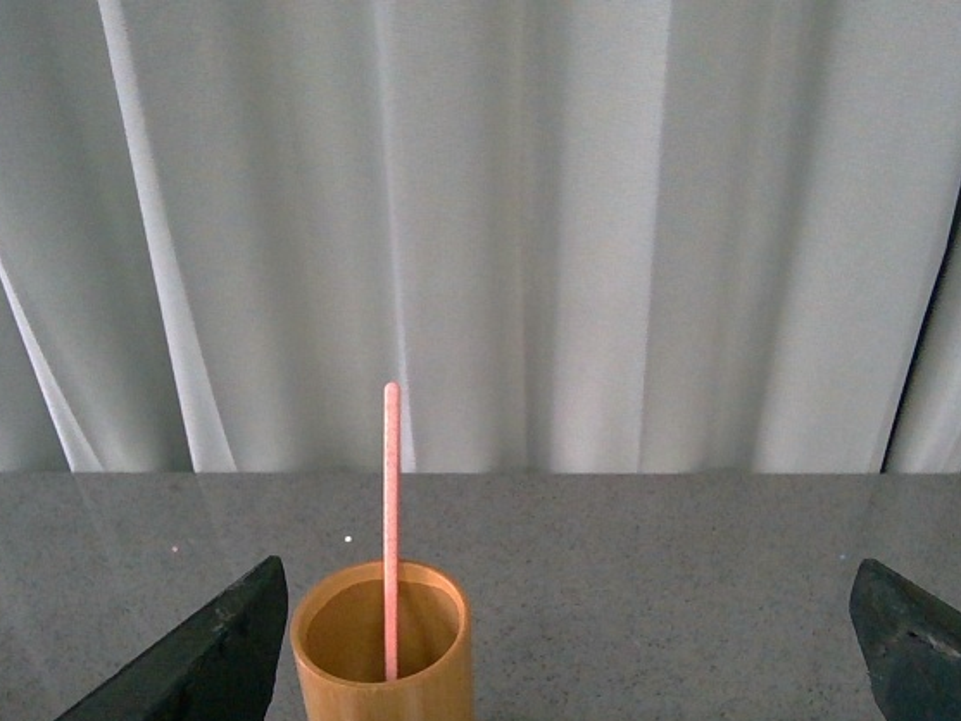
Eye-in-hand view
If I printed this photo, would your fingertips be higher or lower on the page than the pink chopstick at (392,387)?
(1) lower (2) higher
1
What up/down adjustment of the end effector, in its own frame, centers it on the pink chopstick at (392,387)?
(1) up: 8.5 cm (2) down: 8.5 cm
2
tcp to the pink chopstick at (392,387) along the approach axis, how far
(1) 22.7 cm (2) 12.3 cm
1
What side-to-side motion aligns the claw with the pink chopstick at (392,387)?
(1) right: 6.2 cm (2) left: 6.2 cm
2
